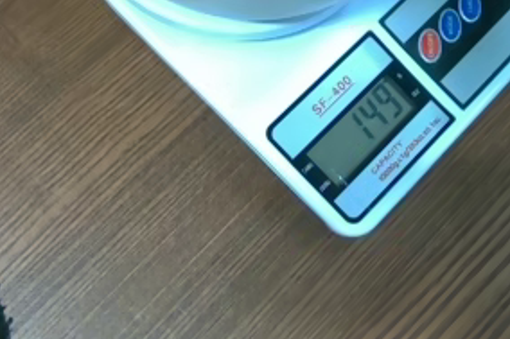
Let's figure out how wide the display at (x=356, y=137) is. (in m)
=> 0.021 meters
